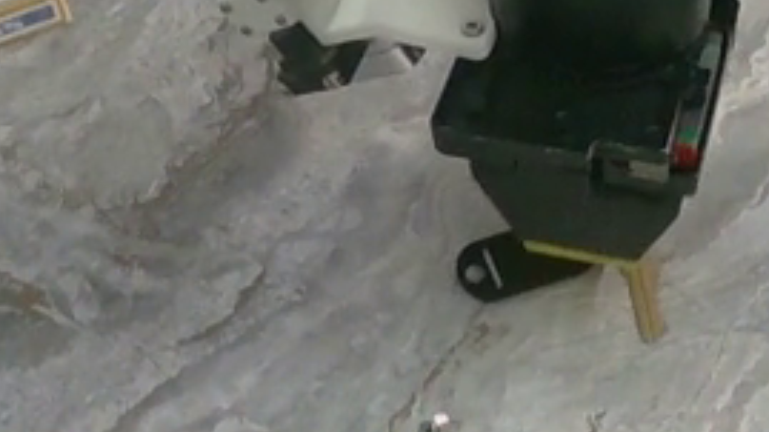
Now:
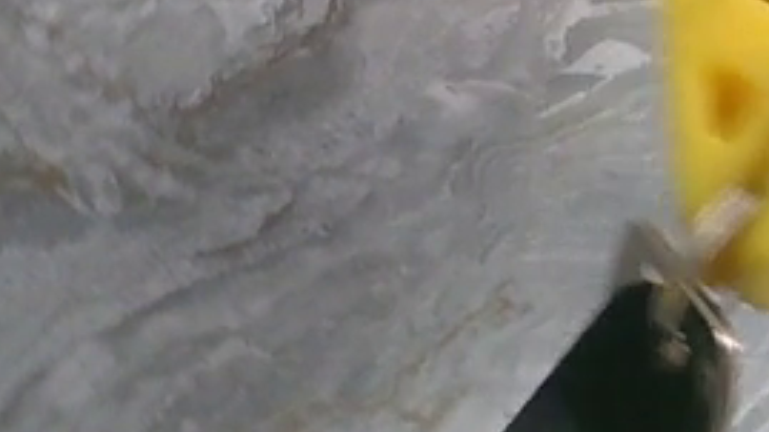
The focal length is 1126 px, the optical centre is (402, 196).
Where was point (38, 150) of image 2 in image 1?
[11, 272]
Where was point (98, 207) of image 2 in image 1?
[77, 316]
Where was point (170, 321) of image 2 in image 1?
[163, 413]
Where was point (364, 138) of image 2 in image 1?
[321, 196]
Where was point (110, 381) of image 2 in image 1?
out of view
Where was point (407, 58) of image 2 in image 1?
[350, 109]
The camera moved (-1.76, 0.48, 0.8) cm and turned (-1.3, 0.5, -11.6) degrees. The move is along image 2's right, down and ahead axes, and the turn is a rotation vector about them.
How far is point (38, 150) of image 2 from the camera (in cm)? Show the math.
Same point in image 1: (11, 272)
Lens distortion: small
With the camera's turn undone = (11, 272) rotated by (1.3, -0.5, 11.6) degrees = (-5, 165)
Parallax in x = -5 - 38 = -43 px
Pixels from centre = -5 - 402 = -407 px
Depth = (focal length * move right - pixels from centre * move ahead) / parallax = (1126 * (-1.76) - (-407) * 0.8) / (-43) = (-1981.76 - (-325.6)) / (-43) = -1656.16 / (-43) = 38.5 cm
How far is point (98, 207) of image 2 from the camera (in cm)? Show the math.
Same point in image 1: (77, 316)
Lens distortion: small
With the camera's turn undone = (77, 316) rotated by (1.3, -0.5, 11.6) degrees = (52, 222)
Parallax in x = 52 - 98 = -46 px
Pixels from centre = 52 - 402 = -350 px
Depth = (focal length * move right - pixels from centre * move ahead) / parallax = (1126 * (-1.76) - (-350) * 0.8) / (-46) = (-1981.76 - (-280)) / (-46) = -1701.76 / (-46) = 37.0 cm
